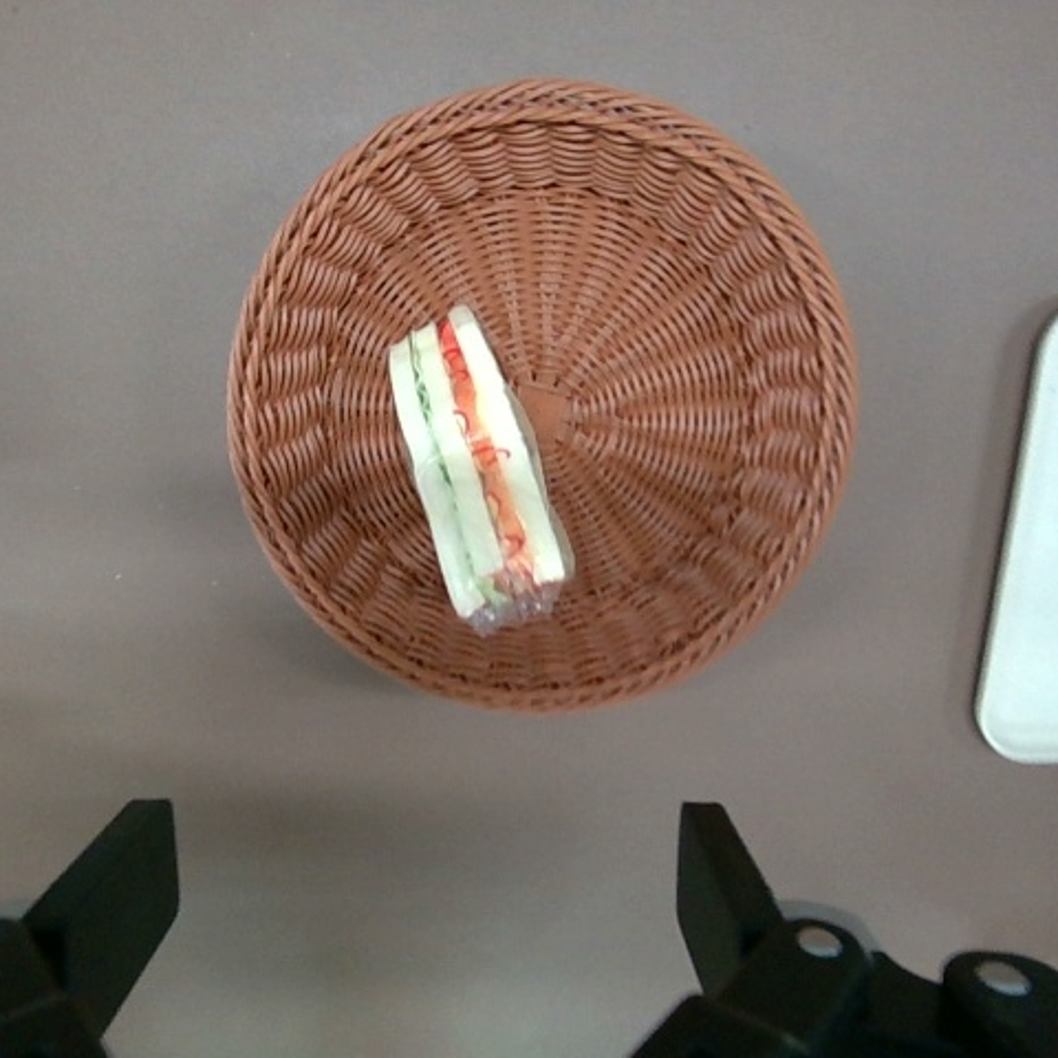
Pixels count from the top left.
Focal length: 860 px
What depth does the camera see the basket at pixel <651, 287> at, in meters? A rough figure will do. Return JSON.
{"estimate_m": 0.42}
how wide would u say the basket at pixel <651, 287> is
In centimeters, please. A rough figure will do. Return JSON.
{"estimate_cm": 29}
